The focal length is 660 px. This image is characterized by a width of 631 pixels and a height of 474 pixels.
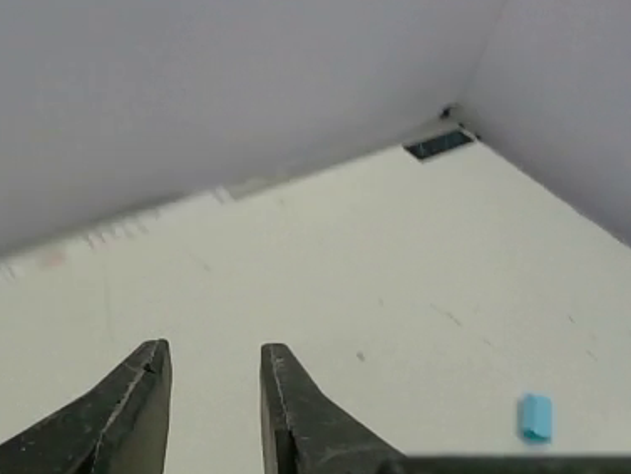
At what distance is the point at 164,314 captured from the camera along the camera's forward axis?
556mm

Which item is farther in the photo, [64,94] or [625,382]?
[625,382]

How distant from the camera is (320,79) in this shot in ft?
2.400

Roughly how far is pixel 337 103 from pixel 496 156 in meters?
0.230

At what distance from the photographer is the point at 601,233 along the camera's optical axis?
79.7 centimetres

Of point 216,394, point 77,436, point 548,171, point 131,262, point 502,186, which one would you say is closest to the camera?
point 77,436

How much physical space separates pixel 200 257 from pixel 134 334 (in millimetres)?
112

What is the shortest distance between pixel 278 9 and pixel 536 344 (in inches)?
15.49

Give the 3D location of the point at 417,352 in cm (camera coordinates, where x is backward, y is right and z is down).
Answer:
(-59.2, 8.9, 10.3)

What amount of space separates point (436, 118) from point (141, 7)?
20.69 inches

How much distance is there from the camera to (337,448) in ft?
0.277

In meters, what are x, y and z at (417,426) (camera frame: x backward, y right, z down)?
(-0.533, 0.082, 0.153)

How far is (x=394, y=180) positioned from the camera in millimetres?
782

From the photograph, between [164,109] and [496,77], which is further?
[496,77]

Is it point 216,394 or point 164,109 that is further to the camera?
point 164,109

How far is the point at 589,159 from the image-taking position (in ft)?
2.801

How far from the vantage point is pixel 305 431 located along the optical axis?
0.293 ft

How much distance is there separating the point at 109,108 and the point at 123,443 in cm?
51.9

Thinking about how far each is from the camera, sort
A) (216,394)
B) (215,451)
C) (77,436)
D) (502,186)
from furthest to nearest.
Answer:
1. (502,186)
2. (216,394)
3. (215,451)
4. (77,436)

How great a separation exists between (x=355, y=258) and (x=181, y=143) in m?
0.208

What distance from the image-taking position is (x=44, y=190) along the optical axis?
573 millimetres

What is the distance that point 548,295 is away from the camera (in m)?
0.693

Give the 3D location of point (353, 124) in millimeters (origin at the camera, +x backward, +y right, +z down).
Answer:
(-832, 45, -137)
